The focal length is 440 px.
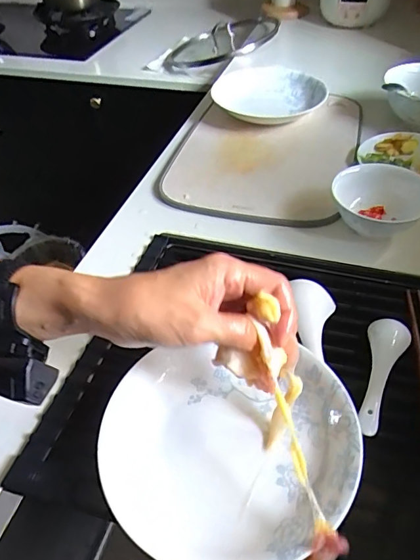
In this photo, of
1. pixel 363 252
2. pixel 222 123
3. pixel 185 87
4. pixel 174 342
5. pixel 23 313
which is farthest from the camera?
pixel 185 87

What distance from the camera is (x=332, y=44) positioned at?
1191mm

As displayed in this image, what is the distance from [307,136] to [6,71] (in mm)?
1119

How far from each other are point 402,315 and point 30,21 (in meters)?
1.631

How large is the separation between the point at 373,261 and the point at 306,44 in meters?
0.873

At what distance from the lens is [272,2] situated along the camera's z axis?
1.187 m

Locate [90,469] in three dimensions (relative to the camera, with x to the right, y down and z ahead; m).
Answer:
(-0.099, 0.156, 0.362)

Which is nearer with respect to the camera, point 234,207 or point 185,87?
point 234,207

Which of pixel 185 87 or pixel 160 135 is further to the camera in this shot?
pixel 160 135

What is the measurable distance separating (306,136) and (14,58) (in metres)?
1.084

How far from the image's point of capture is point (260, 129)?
0.760 metres

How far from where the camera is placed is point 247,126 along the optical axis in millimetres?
758

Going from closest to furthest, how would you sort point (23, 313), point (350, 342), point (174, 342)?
point (174, 342)
point (23, 313)
point (350, 342)

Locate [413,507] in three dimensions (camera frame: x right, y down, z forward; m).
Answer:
(0.235, 0.262, 0.493)

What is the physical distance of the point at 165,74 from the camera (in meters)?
1.154

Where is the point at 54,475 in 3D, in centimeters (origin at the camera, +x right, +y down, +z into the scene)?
(-12.8, 16.0, 35.9)

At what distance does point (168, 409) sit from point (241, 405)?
6.4cm

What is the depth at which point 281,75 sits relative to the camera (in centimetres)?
84.1

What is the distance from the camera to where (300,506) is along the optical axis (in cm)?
32.0

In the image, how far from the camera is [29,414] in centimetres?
40.2

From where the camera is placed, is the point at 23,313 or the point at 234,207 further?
the point at 234,207

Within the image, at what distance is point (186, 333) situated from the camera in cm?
27.3
